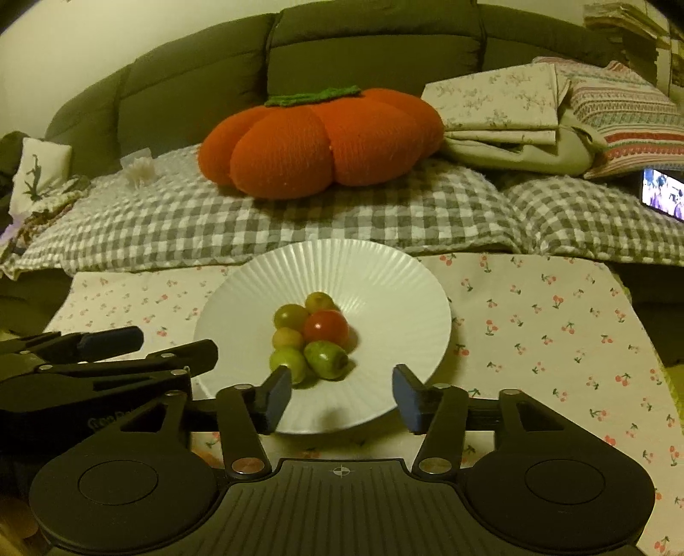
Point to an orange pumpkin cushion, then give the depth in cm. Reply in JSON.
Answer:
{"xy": [321, 141], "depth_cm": 32.7}

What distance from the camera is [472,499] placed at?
4.5 cm

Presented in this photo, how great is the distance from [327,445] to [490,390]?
13.0 cm

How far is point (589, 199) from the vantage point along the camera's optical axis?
1.131ft

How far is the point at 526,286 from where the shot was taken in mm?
295

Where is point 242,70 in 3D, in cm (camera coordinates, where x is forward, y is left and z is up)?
(70.3, 28.5, 63.4)

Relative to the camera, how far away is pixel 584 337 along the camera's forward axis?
0.777ft

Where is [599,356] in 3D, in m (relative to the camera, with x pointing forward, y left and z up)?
(0.218, -0.234, -0.056)

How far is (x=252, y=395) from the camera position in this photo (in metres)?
0.095

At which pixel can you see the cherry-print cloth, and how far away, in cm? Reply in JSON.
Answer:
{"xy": [555, 332], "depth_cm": 25.1}

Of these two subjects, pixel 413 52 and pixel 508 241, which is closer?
pixel 508 241

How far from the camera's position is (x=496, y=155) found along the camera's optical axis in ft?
1.419

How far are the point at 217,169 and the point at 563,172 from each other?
1.698 ft

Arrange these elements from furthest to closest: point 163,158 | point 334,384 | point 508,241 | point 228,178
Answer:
point 163,158
point 228,178
point 508,241
point 334,384

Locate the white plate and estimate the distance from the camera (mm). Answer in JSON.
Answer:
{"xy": [384, 277], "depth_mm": 298}

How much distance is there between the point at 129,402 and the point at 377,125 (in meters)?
0.353

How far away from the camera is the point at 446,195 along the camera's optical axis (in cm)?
37.9

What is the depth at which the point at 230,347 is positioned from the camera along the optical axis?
25.4cm

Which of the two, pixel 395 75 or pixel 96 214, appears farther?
pixel 395 75

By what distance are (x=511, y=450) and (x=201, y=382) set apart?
0.679 feet
